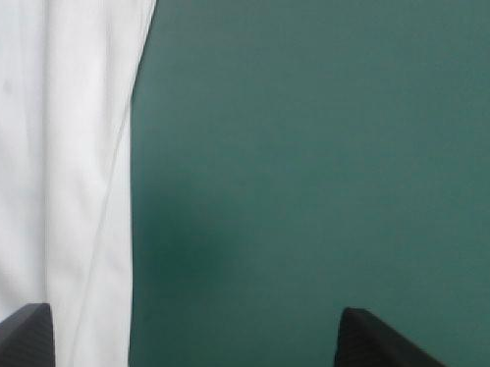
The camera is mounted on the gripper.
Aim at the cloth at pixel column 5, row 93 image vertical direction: up
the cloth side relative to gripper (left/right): left
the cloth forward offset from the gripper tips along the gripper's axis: 0.148 m
